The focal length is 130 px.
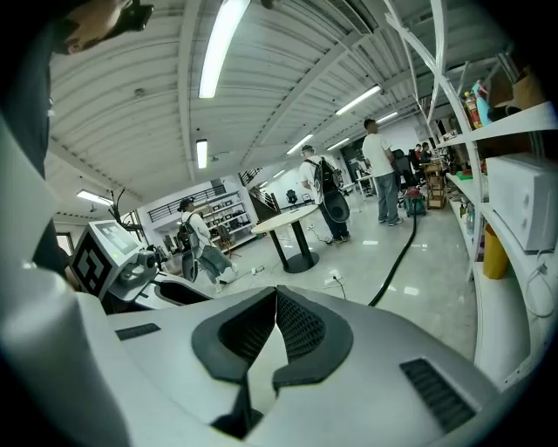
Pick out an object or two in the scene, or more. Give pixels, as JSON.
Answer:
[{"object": "hose", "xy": [398, 263]}]

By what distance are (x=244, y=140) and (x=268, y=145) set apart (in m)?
0.755

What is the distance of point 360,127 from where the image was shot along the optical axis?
3549mm

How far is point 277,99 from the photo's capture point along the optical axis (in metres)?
1.914

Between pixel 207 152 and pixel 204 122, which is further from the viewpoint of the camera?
pixel 207 152

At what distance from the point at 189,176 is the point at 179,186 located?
0.446 m

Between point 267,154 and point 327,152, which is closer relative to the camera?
point 267,154

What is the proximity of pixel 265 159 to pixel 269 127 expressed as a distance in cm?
138.9

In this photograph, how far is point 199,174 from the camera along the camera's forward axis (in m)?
3.244

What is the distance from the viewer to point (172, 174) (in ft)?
8.892

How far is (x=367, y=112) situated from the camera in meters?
2.773

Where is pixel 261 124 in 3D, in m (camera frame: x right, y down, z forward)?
(-0.326, -2.101, 2.467)

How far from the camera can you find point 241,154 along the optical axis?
10.800 feet

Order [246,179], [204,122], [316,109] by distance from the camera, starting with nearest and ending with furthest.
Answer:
[204,122]
[316,109]
[246,179]

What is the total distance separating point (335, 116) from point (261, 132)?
6.609 feet

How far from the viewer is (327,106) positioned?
239.4cm

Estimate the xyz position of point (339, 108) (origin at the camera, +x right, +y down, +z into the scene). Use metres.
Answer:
(1.562, -2.825, 2.515)

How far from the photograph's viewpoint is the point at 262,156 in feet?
12.282
